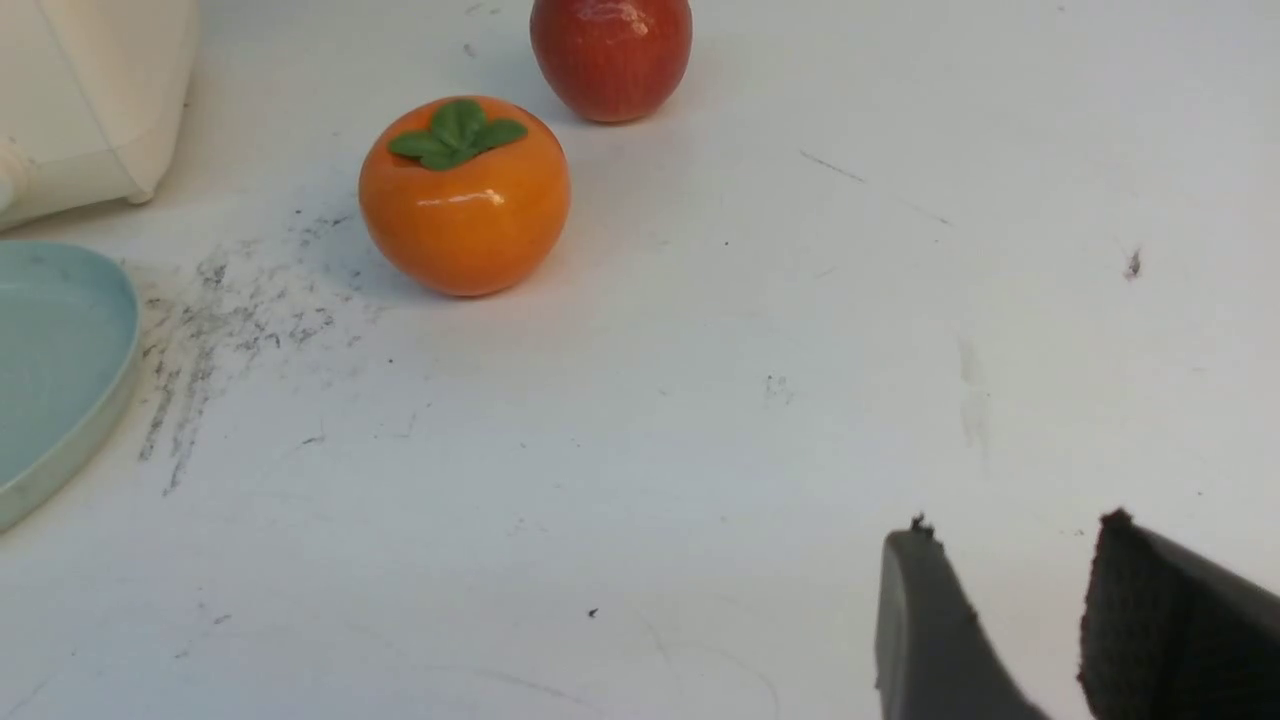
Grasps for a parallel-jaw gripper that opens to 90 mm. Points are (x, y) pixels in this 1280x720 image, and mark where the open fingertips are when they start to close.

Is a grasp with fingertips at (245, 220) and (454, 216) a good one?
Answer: No

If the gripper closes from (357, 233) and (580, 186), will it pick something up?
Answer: Yes

